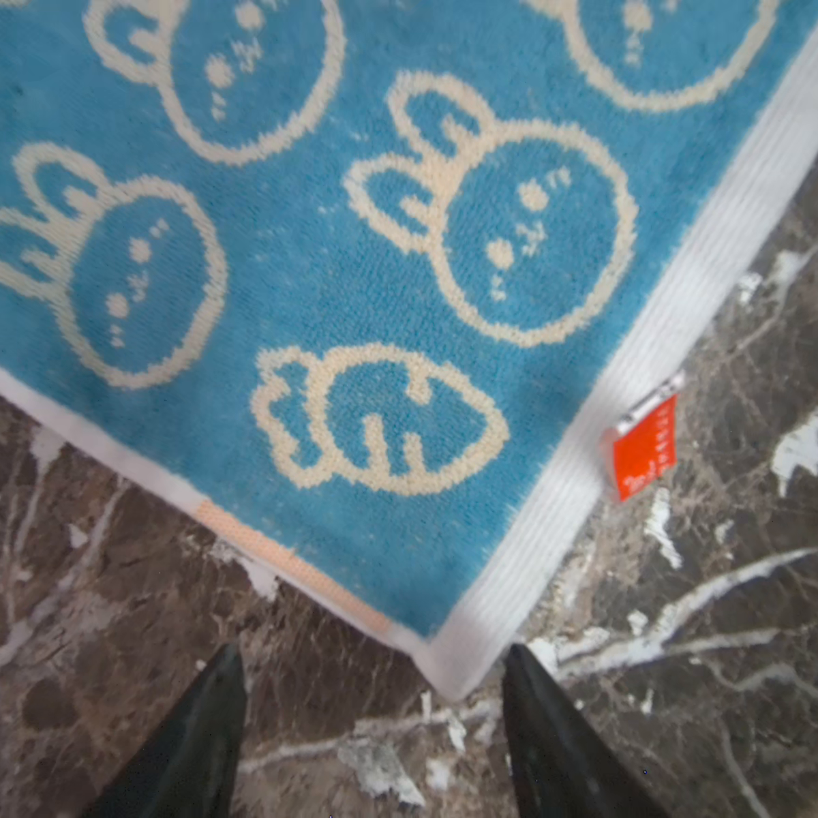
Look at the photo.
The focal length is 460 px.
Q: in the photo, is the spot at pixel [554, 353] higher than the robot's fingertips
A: Yes.
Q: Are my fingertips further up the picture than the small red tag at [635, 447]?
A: No.
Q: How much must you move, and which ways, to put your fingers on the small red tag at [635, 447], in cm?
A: Shift 5.9 centimeters right, 3.6 centimeters up and 2.4 centimeters forward.
